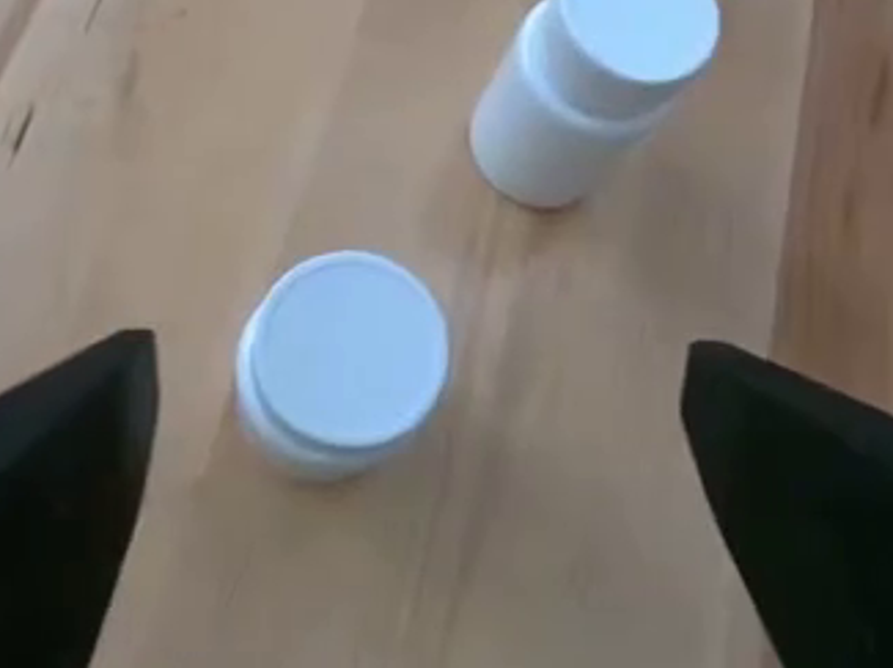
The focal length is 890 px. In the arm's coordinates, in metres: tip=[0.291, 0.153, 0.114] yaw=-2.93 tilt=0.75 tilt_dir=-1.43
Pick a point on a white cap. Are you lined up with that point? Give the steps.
White cap: pixel (344, 350)
Where the gripper would land if lowered straight down: (396, 450)
Offset right in the picture ≈ -0.010 m
Offset up in the picture ≈ 0.017 m
Picture right, in the arm's axes = (cos(yaw), sin(yaw)) = (cos(-2.93), sin(-2.93)) = (-0.978, -0.210)
Picture up, in the arm's axes = (-sin(yaw), cos(yaw)) = (0.210, -0.978)
Move = offset right * picture right + offset up * picture up = -0.010 * (-0.978, -0.210) + 0.017 * (0.210, -0.978) = (0.013, -0.015) m
Target = tip + move = (0.291, 0.153) + (0.013, -0.015) = (0.304, 0.138) m
Length of the move = sqrt(0.013^2 + (-0.015)^2) = 0.01985 m
Lined up (within 0.02 m)? 0.01985 < 0.02, so yes
